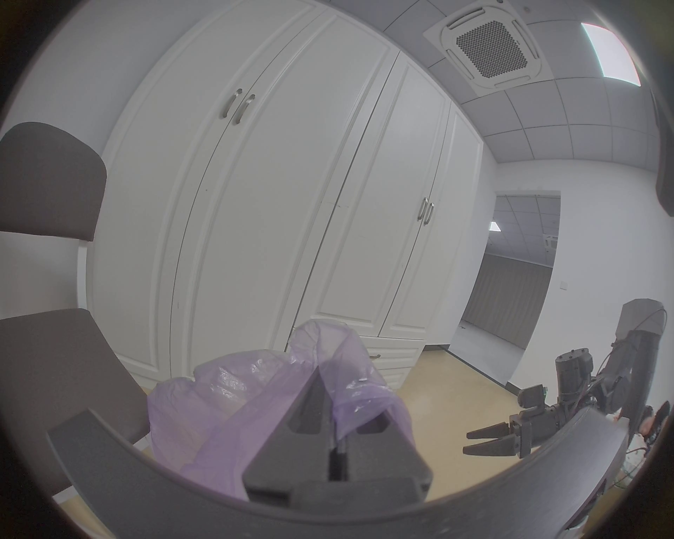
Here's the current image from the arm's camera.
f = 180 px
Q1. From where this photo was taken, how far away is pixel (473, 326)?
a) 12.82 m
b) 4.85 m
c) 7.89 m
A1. b

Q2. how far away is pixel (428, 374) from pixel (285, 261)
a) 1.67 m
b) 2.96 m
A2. a

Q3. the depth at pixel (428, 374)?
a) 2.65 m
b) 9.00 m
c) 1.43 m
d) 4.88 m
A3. c

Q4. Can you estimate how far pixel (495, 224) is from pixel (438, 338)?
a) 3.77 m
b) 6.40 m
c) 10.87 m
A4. a

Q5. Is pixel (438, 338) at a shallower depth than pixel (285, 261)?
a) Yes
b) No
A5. b

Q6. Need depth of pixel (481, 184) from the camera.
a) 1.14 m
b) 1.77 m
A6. b

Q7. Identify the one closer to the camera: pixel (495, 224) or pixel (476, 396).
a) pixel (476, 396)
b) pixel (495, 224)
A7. a

